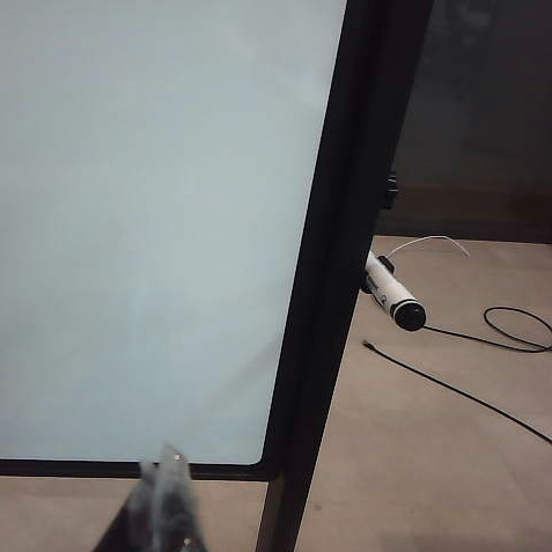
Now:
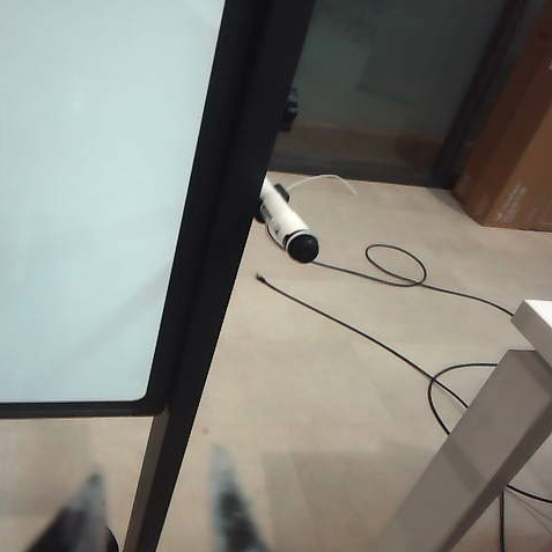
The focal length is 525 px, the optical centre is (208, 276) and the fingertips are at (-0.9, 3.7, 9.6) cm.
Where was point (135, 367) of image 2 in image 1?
[249, 432]
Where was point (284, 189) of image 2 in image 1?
[388, 260]
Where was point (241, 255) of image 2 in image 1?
[349, 323]
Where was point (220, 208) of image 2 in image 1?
[328, 281]
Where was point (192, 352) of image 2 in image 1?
[306, 417]
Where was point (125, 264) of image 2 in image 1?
[239, 335]
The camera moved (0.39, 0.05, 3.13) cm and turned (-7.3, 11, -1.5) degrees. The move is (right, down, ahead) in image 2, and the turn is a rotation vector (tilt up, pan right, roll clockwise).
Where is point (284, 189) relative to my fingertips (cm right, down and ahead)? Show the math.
In image 1: (388, 260)
Lens distortion: small, but the point shifts too little to triangulate reliably
Depth ≈ 29.9 cm
Right of the camera = (x - centre x) × depth / focal length = (284 - 208) × 29.9 / 525 = 4.3 cm
Down from the camera = (y - centre y) × depth / focal length = (189 - 276) × 29.9 / 525 = -5.0 cm
From the fingertips = (right, down, depth) - fingertips = (4.3, -5.0, 29.9) - (-0.9, 3.7, 9.6) = (5.2, -8.7, 20.3) cm
Between the fingers? no
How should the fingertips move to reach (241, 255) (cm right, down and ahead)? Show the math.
In image 1: (349, 323)
Lens distortion: small
Corrected for the turn = (349, 323) rotated by (7.3, -11, 1.5) degrees = (244, 258)
Disparity in x = 244 - 241 = 3 px, too small to triangulate
Depth ≈ 29.6 cm
Right of the camera = (x - centre x) × depth / focal length = (241 - 208) × 29.6 / 525 = 1.9 cm
Down from the camera = (y - centre y) × depth / focal length = (255 - 276) × 29.6 / 525 = -1.2 cm
From the fingertips = (right, down, depth) - fingertips = (1.9, -1.2, 29.6) - (-0.9, 3.7, 9.6) = (2.8, -4.9, 20.0) cm
Between the fingers? no
